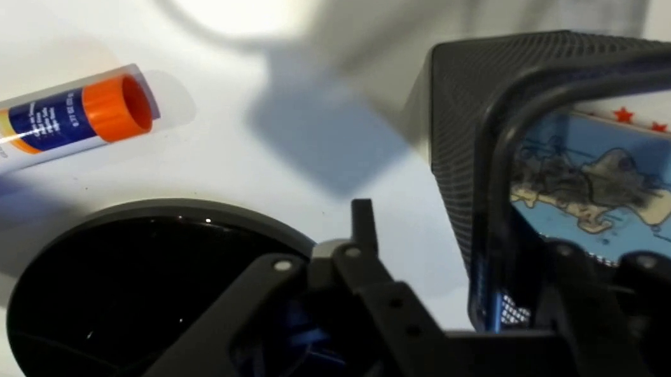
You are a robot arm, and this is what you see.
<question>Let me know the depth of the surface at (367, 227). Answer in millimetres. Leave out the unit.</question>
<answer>143</answer>
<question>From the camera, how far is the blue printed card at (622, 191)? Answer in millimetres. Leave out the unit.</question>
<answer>169</answer>
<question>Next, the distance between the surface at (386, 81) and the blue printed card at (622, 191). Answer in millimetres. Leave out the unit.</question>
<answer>112</answer>
